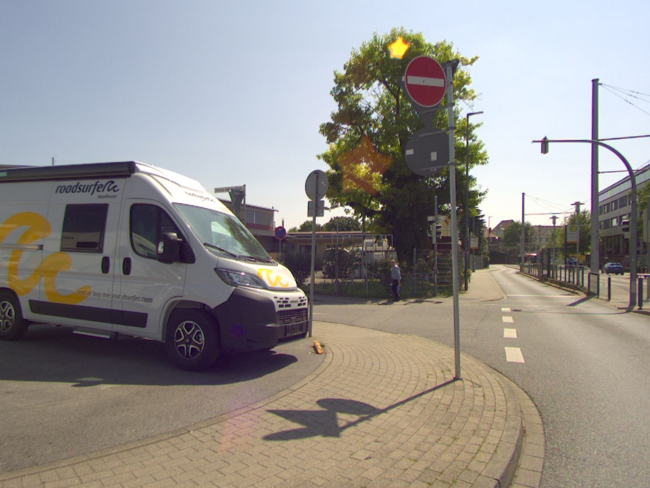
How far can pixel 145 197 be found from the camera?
6204mm

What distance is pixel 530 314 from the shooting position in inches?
610

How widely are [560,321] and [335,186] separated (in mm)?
19553

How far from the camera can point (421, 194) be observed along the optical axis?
27.9 metres

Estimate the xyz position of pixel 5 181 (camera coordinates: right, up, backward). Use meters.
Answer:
(-5.02, 0.95, -7.18)

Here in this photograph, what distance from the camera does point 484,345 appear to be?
31.1ft

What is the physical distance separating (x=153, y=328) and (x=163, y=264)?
799 mm

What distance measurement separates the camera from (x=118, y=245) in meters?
6.20

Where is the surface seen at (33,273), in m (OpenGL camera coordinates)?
(-4.26, -0.41, -6.72)

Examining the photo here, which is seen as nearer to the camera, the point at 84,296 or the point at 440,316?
the point at 84,296

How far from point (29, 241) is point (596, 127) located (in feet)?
86.7

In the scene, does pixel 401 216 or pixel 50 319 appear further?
pixel 401 216

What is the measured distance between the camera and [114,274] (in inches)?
243

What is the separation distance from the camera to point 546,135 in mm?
21041

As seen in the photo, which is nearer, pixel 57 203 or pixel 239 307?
pixel 239 307

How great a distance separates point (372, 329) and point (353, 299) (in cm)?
912

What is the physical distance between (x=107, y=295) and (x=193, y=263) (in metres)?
1.40

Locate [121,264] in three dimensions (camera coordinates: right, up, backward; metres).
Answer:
(-2.66, -0.25, -6.15)

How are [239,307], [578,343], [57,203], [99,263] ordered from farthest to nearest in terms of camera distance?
[578,343] → [57,203] → [99,263] → [239,307]

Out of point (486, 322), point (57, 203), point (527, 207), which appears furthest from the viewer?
point (527, 207)

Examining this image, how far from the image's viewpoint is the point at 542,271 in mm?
47043

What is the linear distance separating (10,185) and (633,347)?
1114 centimetres

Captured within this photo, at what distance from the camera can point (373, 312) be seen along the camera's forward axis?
15.3m
